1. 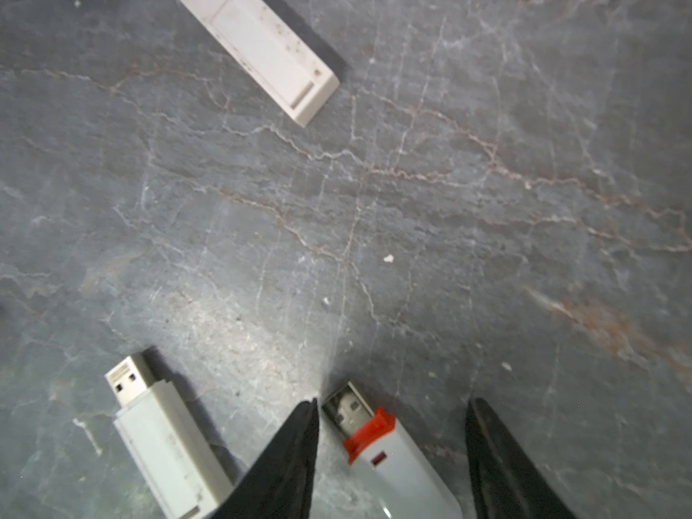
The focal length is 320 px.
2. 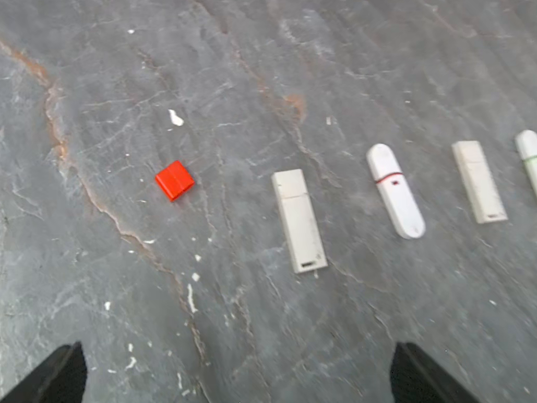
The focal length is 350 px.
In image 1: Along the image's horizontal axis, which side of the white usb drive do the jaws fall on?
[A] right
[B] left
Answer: A
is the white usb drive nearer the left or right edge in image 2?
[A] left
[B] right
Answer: B
